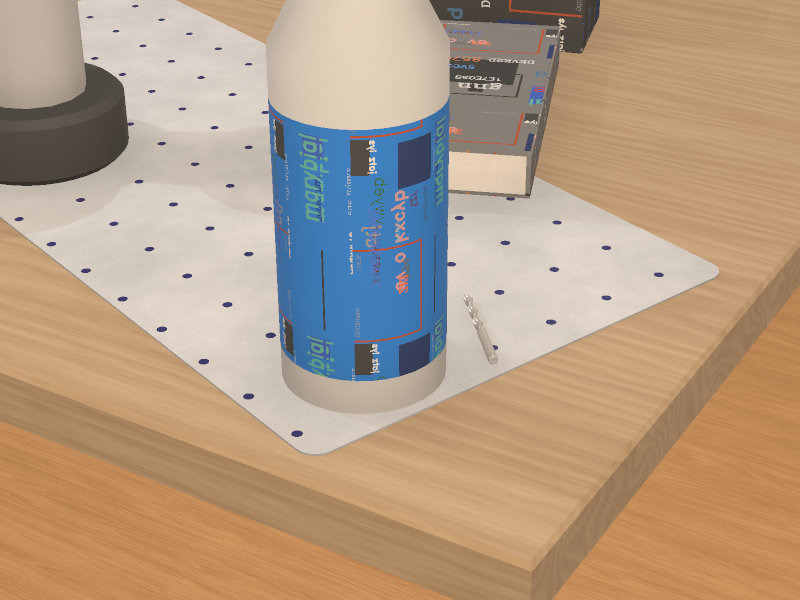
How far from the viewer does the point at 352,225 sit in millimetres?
562

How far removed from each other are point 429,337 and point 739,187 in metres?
0.246

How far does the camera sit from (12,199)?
0.766 m

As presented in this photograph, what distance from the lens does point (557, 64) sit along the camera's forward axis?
0.904 m

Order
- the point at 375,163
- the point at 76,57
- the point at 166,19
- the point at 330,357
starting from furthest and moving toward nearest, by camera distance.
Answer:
the point at 166,19 > the point at 76,57 > the point at 330,357 > the point at 375,163

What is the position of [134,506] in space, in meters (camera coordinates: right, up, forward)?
(-0.327, -0.254, 1.929)

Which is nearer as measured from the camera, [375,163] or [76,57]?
[375,163]

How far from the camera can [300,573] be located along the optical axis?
1818 mm

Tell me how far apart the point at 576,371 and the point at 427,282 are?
8.2 cm

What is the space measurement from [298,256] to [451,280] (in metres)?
0.130

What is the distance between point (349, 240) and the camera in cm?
56.6

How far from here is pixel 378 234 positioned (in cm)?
56.5

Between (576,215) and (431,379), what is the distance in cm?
17.0

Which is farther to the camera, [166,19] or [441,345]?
[166,19]

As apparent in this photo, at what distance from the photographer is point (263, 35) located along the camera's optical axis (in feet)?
3.166

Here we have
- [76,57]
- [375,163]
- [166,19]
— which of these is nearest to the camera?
[375,163]

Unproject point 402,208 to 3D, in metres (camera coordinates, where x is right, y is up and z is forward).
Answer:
(0.001, 0.033, 0.563)

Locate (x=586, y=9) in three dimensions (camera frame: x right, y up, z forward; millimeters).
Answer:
(110, 172, 929)

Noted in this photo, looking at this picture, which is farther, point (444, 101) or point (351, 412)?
point (351, 412)

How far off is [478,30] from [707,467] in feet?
3.950

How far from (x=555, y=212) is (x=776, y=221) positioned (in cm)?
10.5

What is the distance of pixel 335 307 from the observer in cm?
58.1

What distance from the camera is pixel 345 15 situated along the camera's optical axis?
53.3 centimetres
